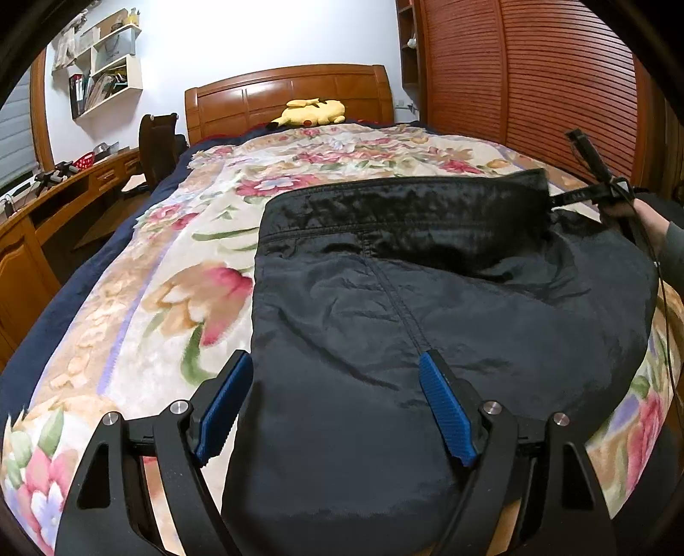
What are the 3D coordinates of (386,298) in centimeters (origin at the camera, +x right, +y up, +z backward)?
(3.6, -0.8, -18.3)

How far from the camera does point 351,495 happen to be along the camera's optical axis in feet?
0.275

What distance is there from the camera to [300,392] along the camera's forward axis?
12.8 centimetres

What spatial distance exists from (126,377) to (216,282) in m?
0.153

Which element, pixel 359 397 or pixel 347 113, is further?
pixel 347 113

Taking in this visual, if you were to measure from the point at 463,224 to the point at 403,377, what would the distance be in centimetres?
14.9

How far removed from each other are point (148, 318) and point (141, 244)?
10.45 inches

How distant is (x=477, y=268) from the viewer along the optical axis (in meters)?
0.214

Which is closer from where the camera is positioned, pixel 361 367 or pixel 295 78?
pixel 361 367

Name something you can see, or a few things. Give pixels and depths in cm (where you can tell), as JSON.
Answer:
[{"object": "floral bedspread", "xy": [180, 274], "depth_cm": 31.2}, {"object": "yellow plush toy", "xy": [312, 112], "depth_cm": 128.5}, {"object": "desk", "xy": [51, 201]}, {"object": "wooden headboard", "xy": [287, 94], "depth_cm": 134.7}, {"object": "slatted wooden wardrobe", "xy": [535, 77]}, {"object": "large black jacket", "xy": [428, 308], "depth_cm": 17.4}]

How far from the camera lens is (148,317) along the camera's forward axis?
248 mm

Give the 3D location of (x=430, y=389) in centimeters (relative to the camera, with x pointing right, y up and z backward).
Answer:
(3.9, -4.2, -9.7)

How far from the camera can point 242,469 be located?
9.5cm

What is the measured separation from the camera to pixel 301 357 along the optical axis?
0.480ft

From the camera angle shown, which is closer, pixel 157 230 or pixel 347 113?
pixel 157 230

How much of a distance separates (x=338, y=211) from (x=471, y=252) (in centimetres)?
12.3

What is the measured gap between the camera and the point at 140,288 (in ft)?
0.973

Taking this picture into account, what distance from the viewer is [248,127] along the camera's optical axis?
1392 mm
